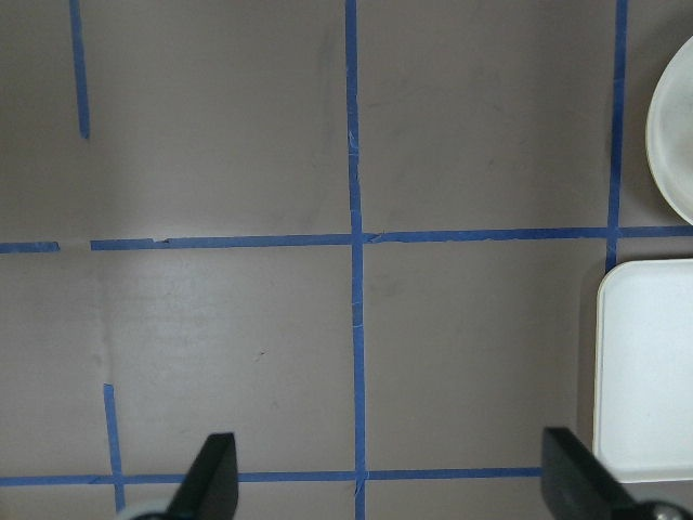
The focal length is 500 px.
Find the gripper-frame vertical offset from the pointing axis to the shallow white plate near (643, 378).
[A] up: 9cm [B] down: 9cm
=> [B]
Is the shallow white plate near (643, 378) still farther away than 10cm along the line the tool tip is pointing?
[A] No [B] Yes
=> [B]
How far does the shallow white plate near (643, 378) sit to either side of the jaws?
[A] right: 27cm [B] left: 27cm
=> [A]
